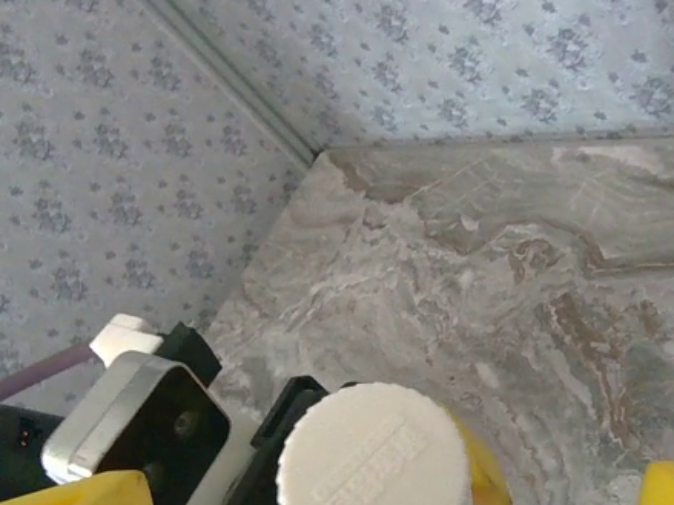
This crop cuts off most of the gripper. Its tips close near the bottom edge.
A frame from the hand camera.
Teleop check — nudging the hand 50 mm forward, would it still be short of the ribbed white cap located at (375, 490)? Yes or no?
No
Which side of the fingers is the ribbed white cap located at (375, 490) on, and how far over in mm?
4 mm to the left
